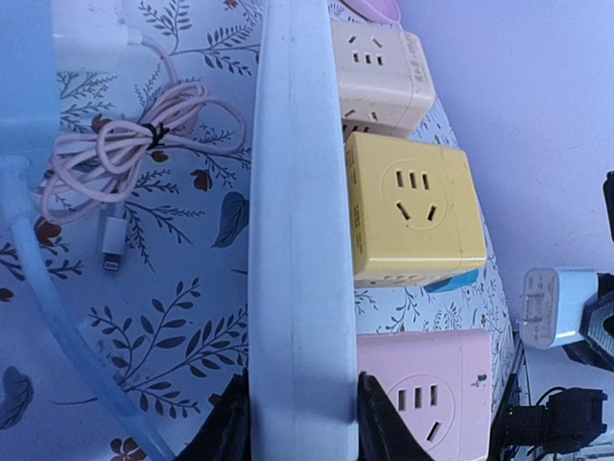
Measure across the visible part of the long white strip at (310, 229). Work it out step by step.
Actual size ≈ 2.8 cm
Edges: (250, 231), (348, 229)
Apparent size = √((348 − 250)² + (231 − 229)²) = 98 px
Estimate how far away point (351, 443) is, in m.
0.074
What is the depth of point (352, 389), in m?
0.080
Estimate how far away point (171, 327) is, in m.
0.126
